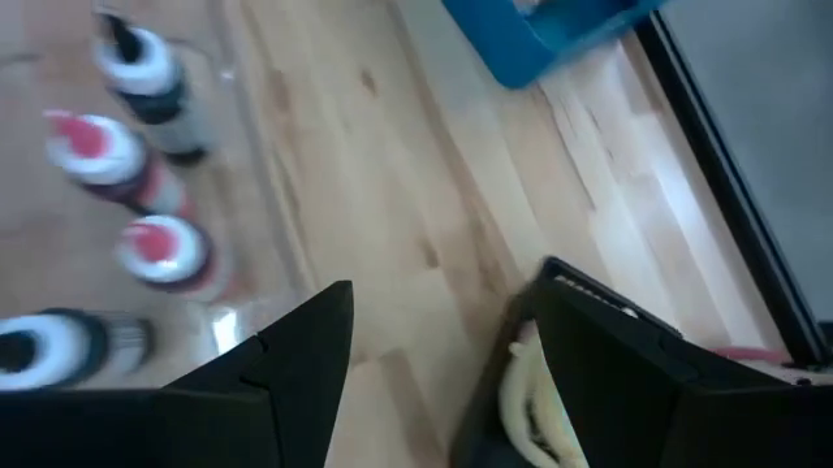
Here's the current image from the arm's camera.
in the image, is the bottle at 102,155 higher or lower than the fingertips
Higher
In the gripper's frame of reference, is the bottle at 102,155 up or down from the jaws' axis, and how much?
24 mm up
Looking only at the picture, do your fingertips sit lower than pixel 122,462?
No
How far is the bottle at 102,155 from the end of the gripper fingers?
Around 163 mm
